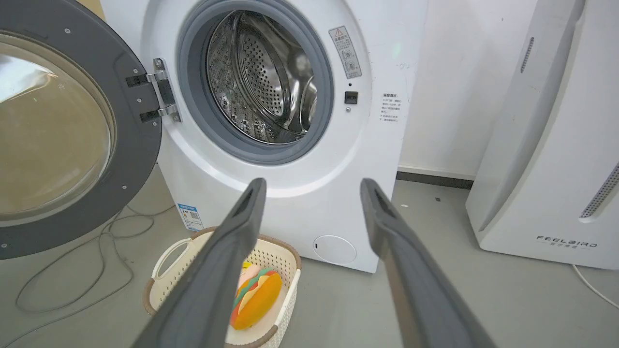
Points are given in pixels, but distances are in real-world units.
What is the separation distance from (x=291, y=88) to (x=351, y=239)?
1.779 feet

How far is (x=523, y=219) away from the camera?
0.589 meters

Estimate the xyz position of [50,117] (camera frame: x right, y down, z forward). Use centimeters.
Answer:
(-42.6, -8.9, 37.7)

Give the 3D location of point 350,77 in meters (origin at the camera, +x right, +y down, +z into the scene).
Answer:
(0.072, -0.159, 0.401)

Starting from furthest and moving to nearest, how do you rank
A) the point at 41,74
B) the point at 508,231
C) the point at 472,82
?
the point at 472,82, the point at 508,231, the point at 41,74

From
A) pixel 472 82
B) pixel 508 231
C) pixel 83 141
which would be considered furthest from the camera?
pixel 472 82

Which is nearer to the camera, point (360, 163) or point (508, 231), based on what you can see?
point (360, 163)

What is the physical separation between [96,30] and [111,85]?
0.092 meters

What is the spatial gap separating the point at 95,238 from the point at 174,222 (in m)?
0.266

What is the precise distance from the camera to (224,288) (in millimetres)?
68

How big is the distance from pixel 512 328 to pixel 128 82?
978mm

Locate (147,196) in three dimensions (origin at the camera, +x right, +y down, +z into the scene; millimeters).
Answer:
(-679, 111, 1001)

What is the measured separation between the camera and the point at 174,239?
78.6 centimetres

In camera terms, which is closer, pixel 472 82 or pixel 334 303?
pixel 334 303

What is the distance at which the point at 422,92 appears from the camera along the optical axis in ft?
2.664

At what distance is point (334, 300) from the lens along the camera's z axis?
59.5cm

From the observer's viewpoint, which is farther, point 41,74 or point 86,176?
point 86,176

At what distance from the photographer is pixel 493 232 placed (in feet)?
2.113

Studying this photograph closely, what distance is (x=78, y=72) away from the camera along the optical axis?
1.263 ft

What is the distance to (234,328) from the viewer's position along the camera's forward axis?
0.502 m

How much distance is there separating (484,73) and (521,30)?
0.448 ft

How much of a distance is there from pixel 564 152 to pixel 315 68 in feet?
1.783

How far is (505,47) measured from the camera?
68.1cm
